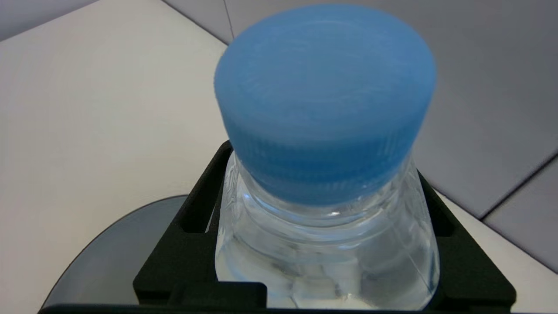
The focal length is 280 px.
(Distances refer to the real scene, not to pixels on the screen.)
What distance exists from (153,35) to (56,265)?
1.460 ft

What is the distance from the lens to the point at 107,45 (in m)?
0.552

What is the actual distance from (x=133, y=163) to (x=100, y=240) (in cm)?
11.0

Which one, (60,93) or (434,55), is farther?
(60,93)

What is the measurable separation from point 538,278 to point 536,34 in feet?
0.617

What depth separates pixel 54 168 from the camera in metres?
0.359

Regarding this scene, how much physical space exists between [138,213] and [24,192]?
17.6 cm

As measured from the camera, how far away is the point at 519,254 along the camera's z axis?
0.235 metres

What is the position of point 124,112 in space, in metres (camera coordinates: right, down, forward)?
(-0.230, -0.069, 0.414)

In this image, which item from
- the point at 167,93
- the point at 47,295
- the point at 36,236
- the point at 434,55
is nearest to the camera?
the point at 434,55

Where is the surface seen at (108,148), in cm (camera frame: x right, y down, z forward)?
(-22.7, -1.3, 37.0)

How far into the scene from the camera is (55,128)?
407 mm

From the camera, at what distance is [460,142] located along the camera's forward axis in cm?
23.1

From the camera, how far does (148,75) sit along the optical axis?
467 millimetres

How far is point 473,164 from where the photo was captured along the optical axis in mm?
233

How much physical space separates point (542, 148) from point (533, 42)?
7.2 centimetres

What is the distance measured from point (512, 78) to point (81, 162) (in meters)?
0.445

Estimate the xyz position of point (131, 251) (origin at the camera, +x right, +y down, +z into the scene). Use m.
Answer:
(-0.140, 0.088, 0.263)

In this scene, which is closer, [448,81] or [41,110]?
[448,81]

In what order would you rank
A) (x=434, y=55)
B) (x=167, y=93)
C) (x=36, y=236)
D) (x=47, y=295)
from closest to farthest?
(x=434, y=55), (x=47, y=295), (x=36, y=236), (x=167, y=93)

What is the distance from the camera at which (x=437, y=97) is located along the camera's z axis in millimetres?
221

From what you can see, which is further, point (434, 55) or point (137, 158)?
point (137, 158)

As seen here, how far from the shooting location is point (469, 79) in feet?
0.637
